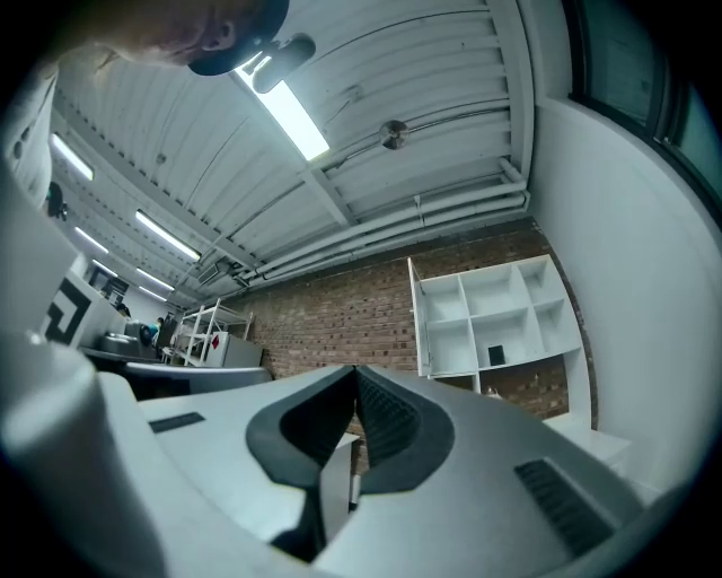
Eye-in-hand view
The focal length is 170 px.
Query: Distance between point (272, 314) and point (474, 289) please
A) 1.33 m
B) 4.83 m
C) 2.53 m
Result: C
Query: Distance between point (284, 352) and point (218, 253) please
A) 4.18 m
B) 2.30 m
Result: B
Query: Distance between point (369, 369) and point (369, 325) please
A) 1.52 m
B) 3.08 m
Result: A
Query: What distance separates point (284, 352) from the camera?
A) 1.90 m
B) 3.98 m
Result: A
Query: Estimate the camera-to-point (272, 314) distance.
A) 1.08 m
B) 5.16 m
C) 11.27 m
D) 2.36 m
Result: D
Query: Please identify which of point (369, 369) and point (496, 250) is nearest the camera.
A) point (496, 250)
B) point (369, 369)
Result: B
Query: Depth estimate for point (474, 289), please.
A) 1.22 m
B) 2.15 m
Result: A
